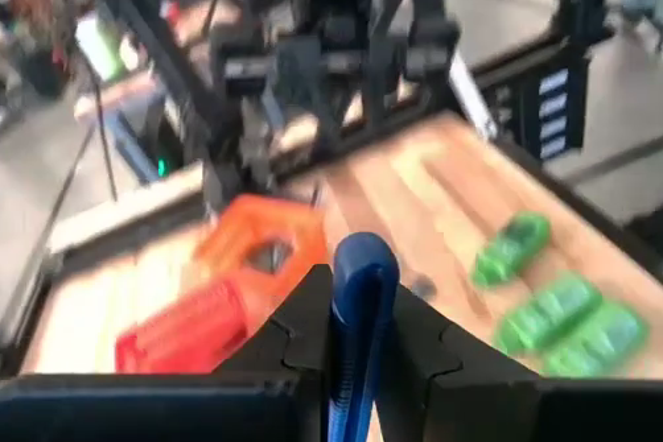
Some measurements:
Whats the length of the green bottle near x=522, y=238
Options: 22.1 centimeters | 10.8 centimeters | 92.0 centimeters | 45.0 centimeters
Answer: 10.8 centimeters
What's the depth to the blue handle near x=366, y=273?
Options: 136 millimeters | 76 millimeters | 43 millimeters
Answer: 76 millimeters
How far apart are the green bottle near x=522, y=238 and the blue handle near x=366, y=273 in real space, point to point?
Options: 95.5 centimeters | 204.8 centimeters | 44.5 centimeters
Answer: 44.5 centimeters
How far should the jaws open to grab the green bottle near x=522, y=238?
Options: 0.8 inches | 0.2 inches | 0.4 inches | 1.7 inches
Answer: 1.7 inches
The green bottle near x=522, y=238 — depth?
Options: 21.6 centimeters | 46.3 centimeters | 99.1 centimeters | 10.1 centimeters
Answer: 46.3 centimeters
